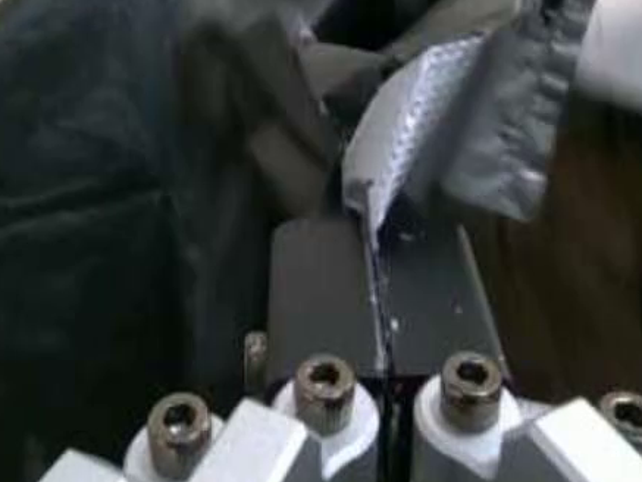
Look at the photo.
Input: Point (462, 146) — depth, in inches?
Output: 6.2 in
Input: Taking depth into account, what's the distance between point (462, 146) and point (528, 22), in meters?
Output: 0.028 m
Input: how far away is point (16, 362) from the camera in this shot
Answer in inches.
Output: 11.7 in
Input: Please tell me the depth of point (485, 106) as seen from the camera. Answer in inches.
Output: 6.3 in
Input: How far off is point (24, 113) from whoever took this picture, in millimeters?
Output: 301 mm
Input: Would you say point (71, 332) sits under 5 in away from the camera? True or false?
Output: false
